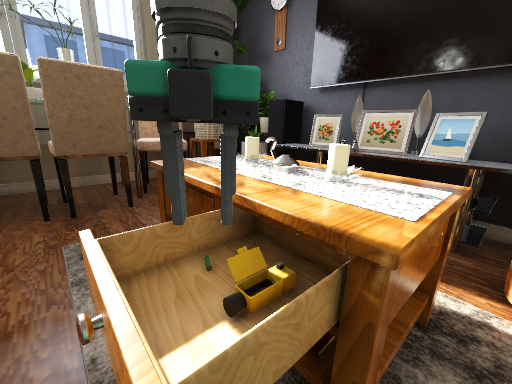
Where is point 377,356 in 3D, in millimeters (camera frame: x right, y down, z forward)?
(206, 279, 401)

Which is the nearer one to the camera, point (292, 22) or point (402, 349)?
point (402, 349)

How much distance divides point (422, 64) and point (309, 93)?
93.0cm

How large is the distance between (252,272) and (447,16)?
1869 mm

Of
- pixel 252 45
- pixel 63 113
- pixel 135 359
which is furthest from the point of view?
pixel 252 45

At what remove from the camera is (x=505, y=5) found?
121.2 centimetres

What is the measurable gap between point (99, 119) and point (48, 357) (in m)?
1.343

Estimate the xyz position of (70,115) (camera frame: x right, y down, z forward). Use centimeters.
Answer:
(-111.1, -45.8, 141.5)

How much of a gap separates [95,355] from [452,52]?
7.110 ft

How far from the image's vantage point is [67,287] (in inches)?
35.92

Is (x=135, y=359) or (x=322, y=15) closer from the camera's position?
(x=135, y=359)

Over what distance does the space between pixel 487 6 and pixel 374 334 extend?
1832 millimetres

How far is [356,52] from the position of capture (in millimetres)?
1791

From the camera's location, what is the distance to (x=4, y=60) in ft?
3.929

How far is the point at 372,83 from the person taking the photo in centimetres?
181.5

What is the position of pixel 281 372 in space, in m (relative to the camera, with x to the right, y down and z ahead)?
(0.036, 0.254, 0.332)

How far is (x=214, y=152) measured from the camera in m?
2.655

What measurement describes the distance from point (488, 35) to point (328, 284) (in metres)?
1.755

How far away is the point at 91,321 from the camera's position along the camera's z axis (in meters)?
0.322

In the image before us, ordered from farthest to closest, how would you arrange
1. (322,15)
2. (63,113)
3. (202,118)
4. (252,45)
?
(252,45)
(322,15)
(63,113)
(202,118)

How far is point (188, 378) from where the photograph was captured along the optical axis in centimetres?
21.9

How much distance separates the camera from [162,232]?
553 mm
